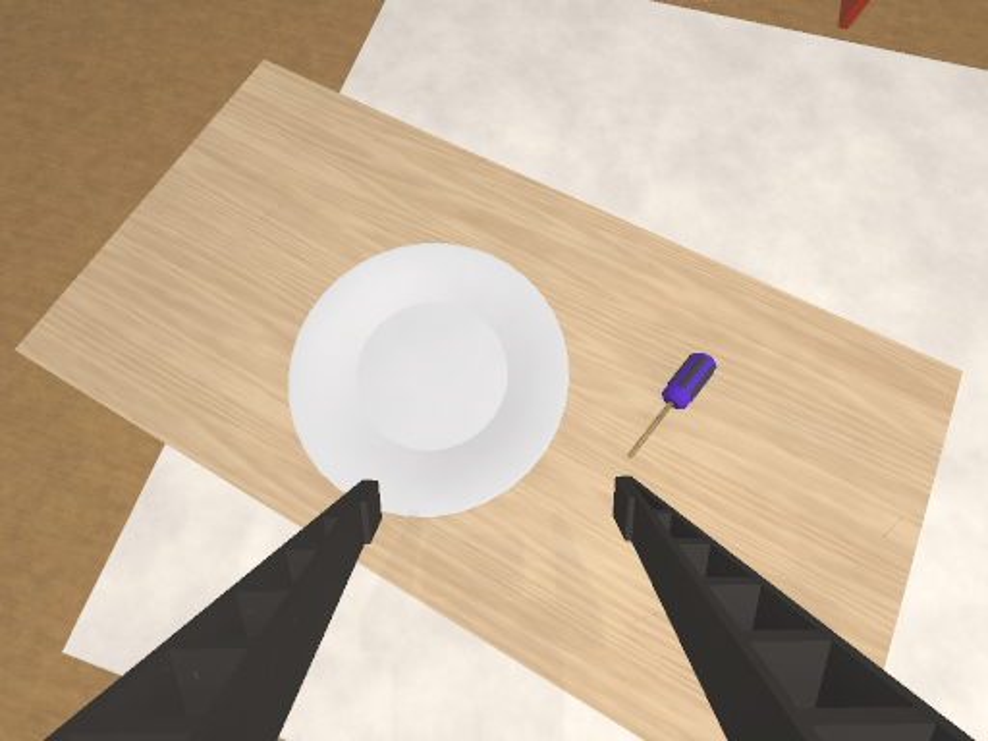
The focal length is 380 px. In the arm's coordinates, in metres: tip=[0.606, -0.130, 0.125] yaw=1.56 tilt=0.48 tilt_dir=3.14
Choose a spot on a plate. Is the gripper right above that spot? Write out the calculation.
Plate: at (429, 379)
Spot straight below the gripper: (497, 481)
Error right in the image ≈ -0.050 m
Error up in the image ≈ 0.073 m
Image right, in the arm's axes = (cos(yaw), sin(yaw)) = (cos(1.56), sin(1.56)) = (0.011, 1.000)
Image up, in the arm's axes = (-sin(yaw), cos(yaw)) = (-1.000, 0.011)
Move = error right × image right + error up × image up = -0.050 × (0.011, 1.000) + 0.073 × (-1.000, 0.011) = (-0.074, -0.049) m
Target = tip + move = (0.606, -0.130) + (-0.074, -0.049) = (0.532, -0.179) m
Length of the move = √((-0.074)² + (-0.049)²) = 0.089 m
Lined up (within 0.02 m)? 0.089 ≥ 0.02, so no
